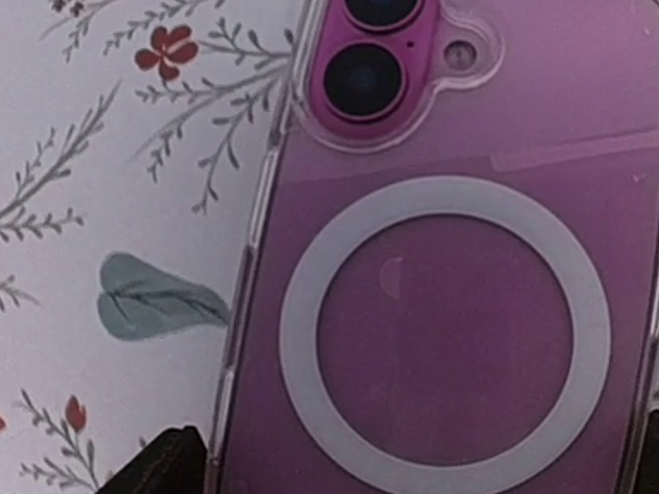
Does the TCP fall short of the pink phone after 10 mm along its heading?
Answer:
yep
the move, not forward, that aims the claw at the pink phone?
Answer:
7 mm to the right, 24 mm up
